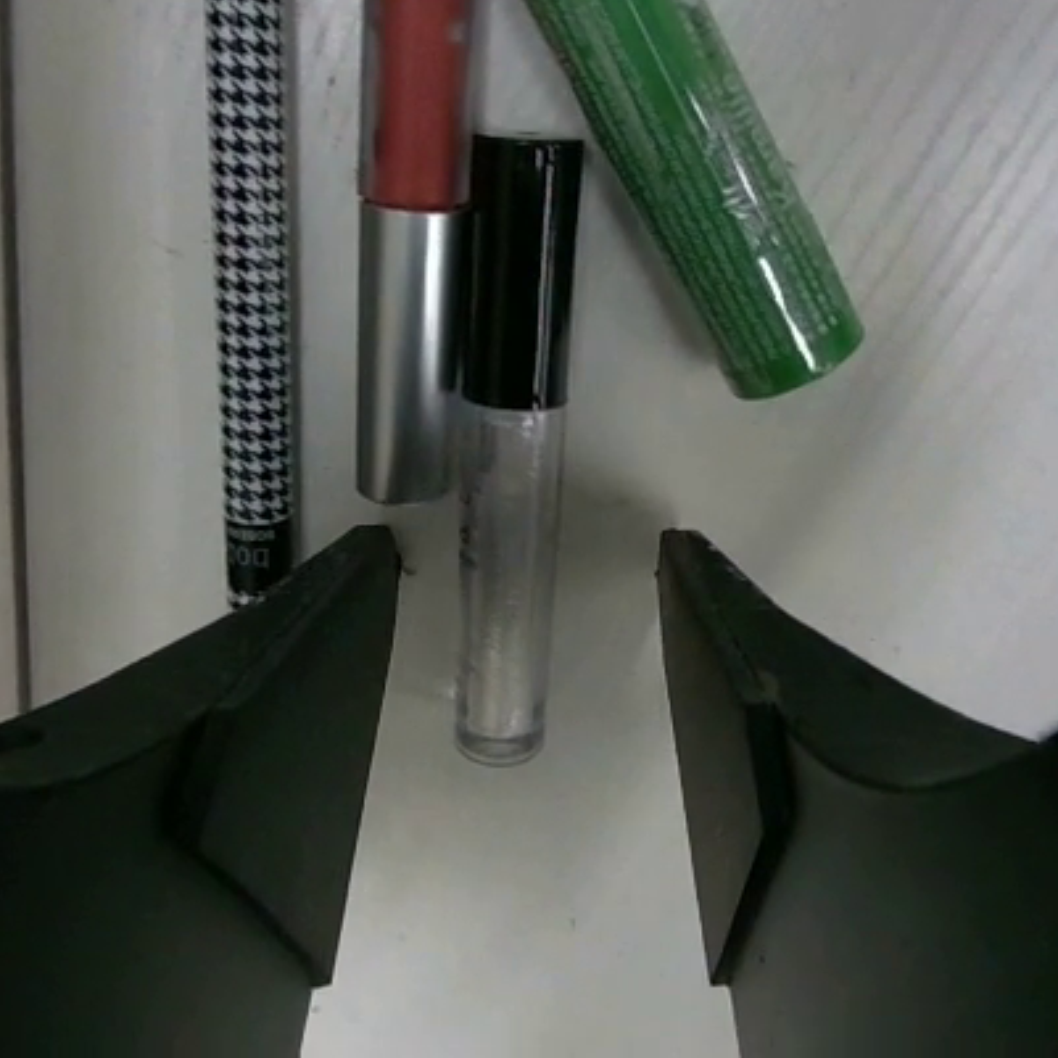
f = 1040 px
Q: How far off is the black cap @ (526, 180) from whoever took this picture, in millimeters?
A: 127
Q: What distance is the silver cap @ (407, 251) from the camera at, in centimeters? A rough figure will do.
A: 13
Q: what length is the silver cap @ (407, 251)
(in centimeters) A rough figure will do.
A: 4
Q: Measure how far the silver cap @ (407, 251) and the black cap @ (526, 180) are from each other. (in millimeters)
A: 17
